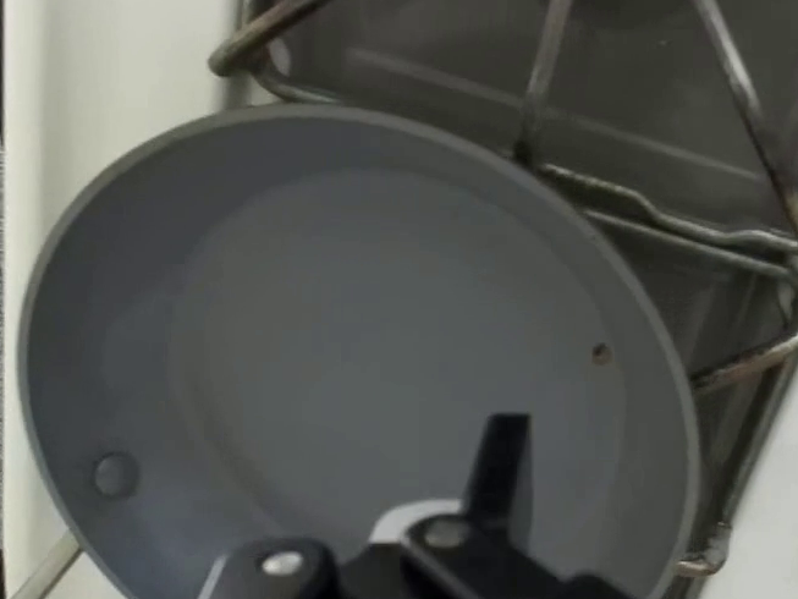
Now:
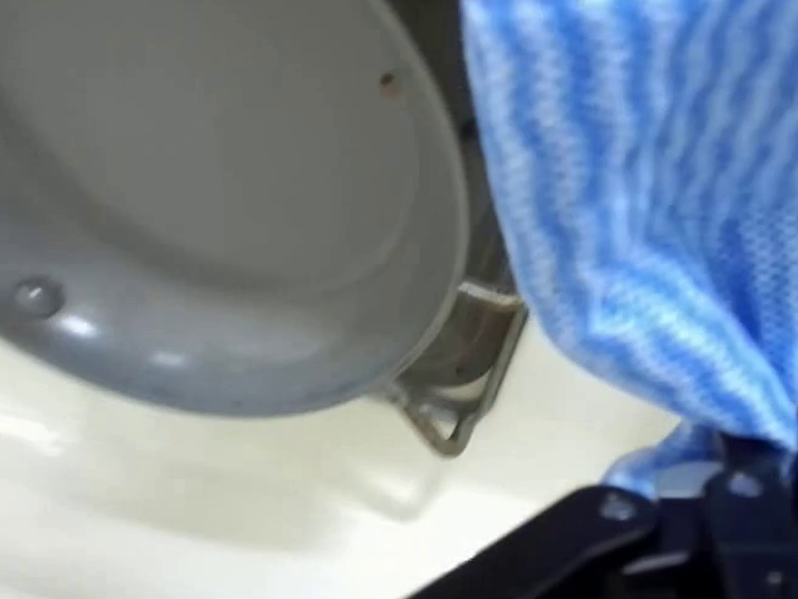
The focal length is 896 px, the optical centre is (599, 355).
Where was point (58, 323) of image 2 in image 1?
out of view
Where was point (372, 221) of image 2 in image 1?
[572, 491]
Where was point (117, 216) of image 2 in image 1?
[307, 504]
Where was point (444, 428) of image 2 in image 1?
out of view
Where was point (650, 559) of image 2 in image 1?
on the gripper
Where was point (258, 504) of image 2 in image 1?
out of view
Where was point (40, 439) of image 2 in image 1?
out of view
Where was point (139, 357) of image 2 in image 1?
out of view
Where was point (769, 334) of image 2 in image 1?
out of view
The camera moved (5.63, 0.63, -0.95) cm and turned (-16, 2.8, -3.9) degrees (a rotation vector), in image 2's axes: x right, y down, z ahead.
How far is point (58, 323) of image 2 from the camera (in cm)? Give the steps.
In image 1: out of view, so can't triangulate
Depth: about 33.1 cm
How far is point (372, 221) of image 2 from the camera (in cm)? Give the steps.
In image 1: (572, 491)
Lens distortion: small
Corrected for the turn = (572, 491) rotated by (16, -2.8, 3.9) degrees = (527, 236)
Shift in x = 527 - 372 = 155 px
Pixels from centre = 527 - 599 = -72 px
Depth = (focal length * move right - pixels from centre * move ahead) / shift = (896 * 5.63 - (-72) * (-0.95)) / 155 = (5044.48 - 68.4) / 155 = 4976.08 / 155 = 32.1 cm
